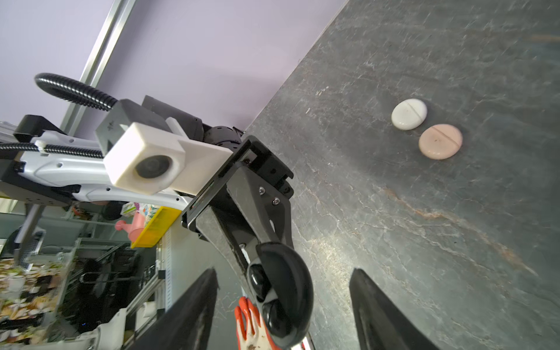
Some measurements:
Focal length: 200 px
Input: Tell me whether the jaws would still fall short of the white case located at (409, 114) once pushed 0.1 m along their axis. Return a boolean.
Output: True
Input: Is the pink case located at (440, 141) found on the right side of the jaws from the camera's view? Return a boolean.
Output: True
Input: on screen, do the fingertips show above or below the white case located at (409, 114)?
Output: Below
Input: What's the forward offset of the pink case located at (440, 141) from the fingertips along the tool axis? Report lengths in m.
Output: 0.203 m
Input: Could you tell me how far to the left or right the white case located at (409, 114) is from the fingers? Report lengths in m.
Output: Right 0.209 m
